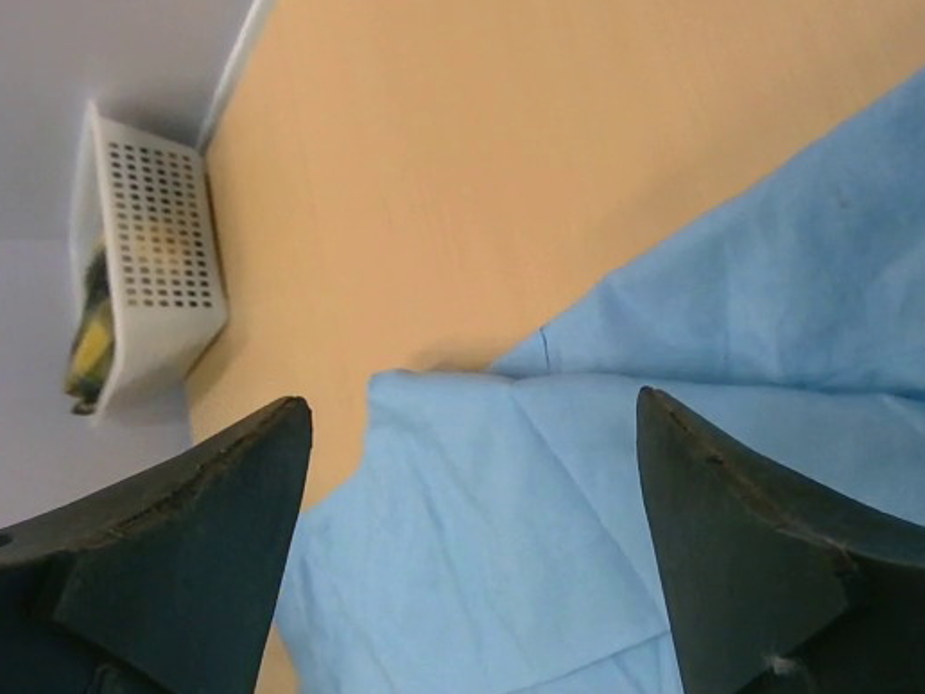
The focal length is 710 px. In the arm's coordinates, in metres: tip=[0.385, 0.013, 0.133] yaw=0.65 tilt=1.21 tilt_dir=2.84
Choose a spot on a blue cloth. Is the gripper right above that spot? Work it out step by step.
Blue cloth: pixel (861, 316)
Going straight down, the gripper lands at: (737, 382)
Gap right in the image: about 0.031 m
Gap up in the image: about 0.018 m
Image right, in the arm's axes = (cos(yaw), sin(yaw)) = (cos(0.65), sin(0.65)) = (0.796, 0.605)
Image up, in the arm's axes = (-sin(yaw), cos(yaw)) = (-0.605, 0.796)
Move = gap right * image right + gap up * image up = 0.031 * (0.796, 0.605) + 0.018 * (-0.605, 0.796) = (0.014, 0.033) m
Target = tip + move = (0.385, 0.013) + (0.014, 0.033) = (0.399, 0.046) m
Distance to move = sqrt(0.014^2 + 0.033^2) = 0.036 m
Lined up (within 0.02 m)? 0.036 >= 0.02, so no
